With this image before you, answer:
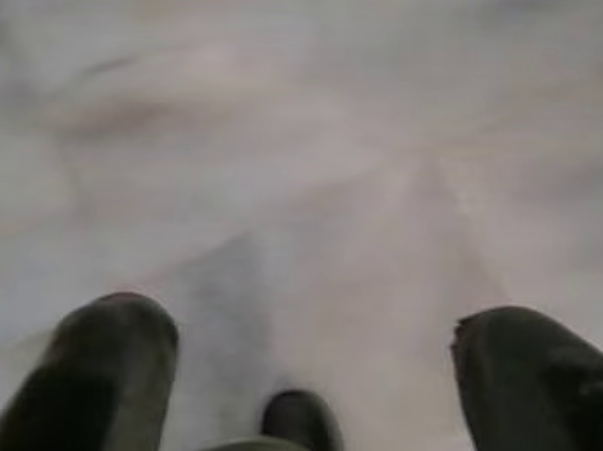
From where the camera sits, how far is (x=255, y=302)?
630mm

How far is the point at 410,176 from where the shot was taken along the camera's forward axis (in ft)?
2.101

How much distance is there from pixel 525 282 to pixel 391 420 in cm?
17.0

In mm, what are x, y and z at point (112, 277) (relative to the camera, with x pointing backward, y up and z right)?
(-645, -49, -175)

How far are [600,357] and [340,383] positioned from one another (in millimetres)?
546

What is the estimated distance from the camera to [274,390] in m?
0.618

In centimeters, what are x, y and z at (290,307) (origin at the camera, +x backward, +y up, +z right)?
(-62.8, -7.4, -1.0)

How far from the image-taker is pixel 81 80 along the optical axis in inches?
28.53

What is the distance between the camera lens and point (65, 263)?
657 millimetres

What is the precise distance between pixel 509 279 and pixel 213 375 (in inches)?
10.91

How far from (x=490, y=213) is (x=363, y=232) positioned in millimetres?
115

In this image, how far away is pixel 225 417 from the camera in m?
0.617

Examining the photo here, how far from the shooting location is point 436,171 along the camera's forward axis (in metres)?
0.641

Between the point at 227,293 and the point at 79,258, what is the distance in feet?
0.479

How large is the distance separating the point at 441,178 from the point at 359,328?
0.153 m

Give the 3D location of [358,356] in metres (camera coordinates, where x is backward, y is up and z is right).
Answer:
(-0.618, -0.116, 0.050)

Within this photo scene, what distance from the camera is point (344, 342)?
2.036ft

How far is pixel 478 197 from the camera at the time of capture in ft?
2.089
